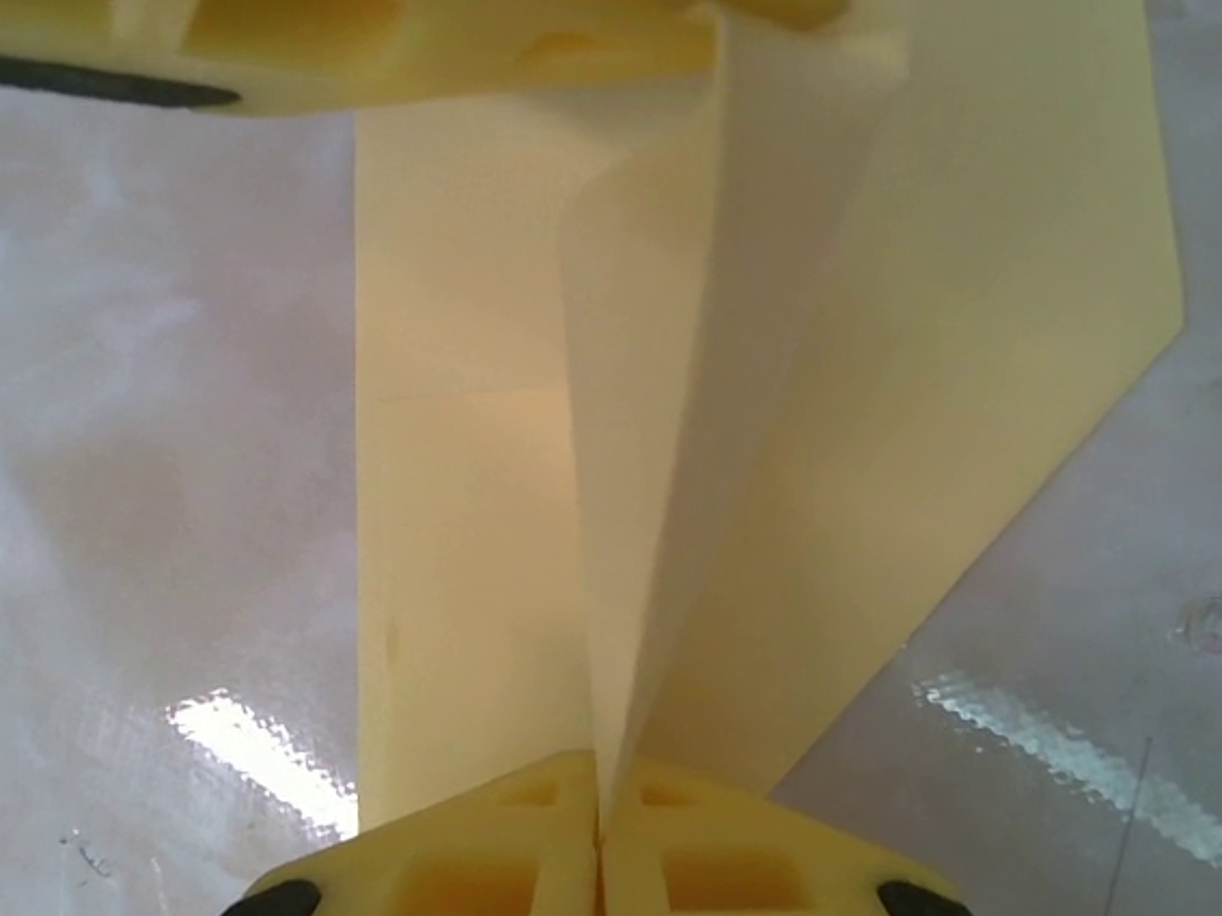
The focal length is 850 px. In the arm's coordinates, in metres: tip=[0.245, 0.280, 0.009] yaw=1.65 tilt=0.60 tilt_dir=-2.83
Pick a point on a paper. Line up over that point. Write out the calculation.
Paper: at (994, 296)
Where the gripper would land: (609, 786)
Error right in the image ≈ 0.043 m
Error up in the image ≈ 0.055 m
Image right, in the arm's axes = (cos(yaw), sin(yaw)) = (cos(1.65), sin(1.65)) = (-0.079, 0.997)
Image up, in the arm's axes = (-sin(yaw), cos(yaw)) = (-0.997, -0.079)
Move = error right * image right + error up * image up = 0.043 * (-0.079, 0.997) + 0.055 * (-0.997, -0.079) = (-0.058, 0.039) m
New position = tip + move = (0.245, 0.280) + (-0.058, 0.039) = (0.187, 0.319) m
Length of the move = sqrt((-0.058)^2 + 0.039^2) = 0.070 m
Lined up before moving (within 0.02 m)? 0.070 >= 0.02, so no
